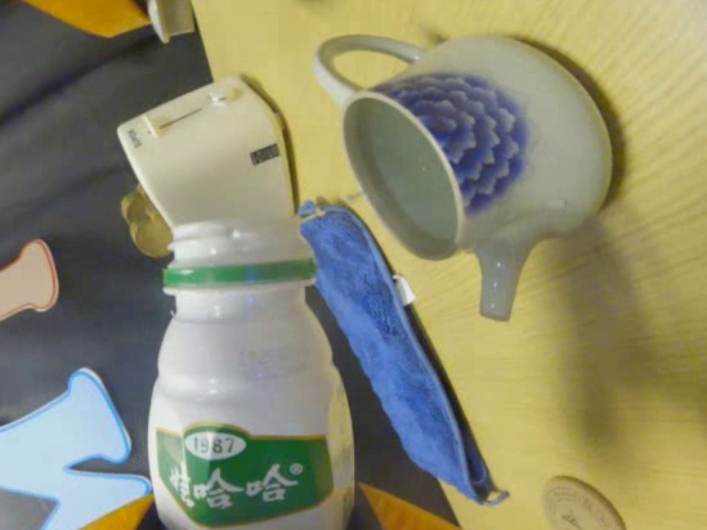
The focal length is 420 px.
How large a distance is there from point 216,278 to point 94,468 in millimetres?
551

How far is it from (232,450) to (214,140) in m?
0.371

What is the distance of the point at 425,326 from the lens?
0.368 meters

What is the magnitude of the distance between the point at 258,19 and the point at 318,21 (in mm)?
121

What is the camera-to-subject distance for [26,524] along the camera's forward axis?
0.361m

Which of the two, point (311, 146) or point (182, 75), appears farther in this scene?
point (182, 75)

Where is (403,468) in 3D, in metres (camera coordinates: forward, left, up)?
(0.488, -0.082, -0.301)

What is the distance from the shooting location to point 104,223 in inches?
21.66

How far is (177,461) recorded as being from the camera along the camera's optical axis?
8.1cm

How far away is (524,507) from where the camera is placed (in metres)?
0.287

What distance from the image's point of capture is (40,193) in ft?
1.809

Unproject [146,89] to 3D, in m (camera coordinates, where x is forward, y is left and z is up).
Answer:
(0.626, 0.349, 0.383)

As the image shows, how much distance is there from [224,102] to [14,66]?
590 mm

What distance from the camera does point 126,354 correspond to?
1.609ft

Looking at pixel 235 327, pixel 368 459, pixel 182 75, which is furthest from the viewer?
pixel 182 75

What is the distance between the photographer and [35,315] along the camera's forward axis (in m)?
0.489

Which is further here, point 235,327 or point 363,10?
point 363,10

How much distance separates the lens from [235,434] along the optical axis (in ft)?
0.271

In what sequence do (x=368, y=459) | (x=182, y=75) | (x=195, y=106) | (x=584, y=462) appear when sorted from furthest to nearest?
(x=182, y=75)
(x=368, y=459)
(x=195, y=106)
(x=584, y=462)

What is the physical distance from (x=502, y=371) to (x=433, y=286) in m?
0.095

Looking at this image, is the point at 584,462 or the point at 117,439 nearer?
the point at 584,462

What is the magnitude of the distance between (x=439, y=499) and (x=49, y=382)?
605 mm

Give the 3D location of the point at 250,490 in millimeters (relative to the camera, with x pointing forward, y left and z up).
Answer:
(81, 22, -60)
